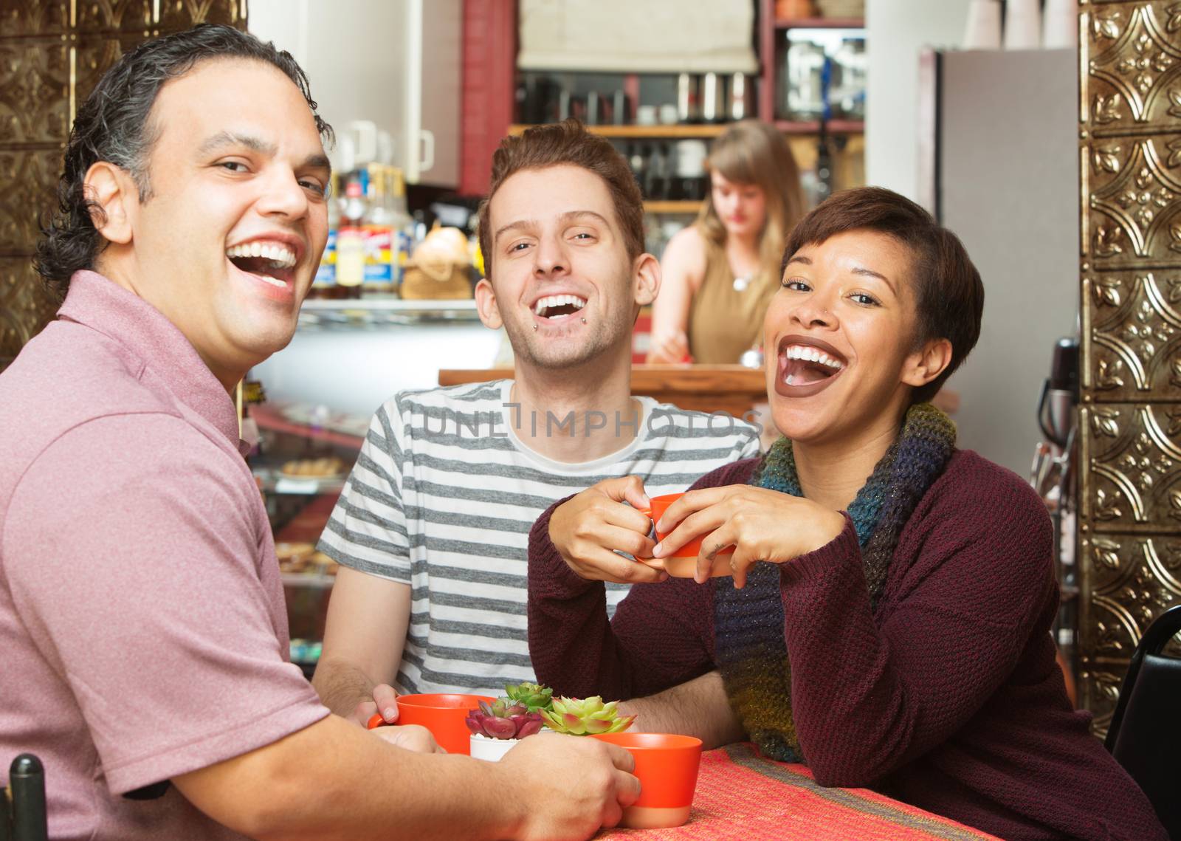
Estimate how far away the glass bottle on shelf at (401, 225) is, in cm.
407.0
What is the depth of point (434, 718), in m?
1.23
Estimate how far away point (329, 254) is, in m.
3.75
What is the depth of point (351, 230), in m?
3.74
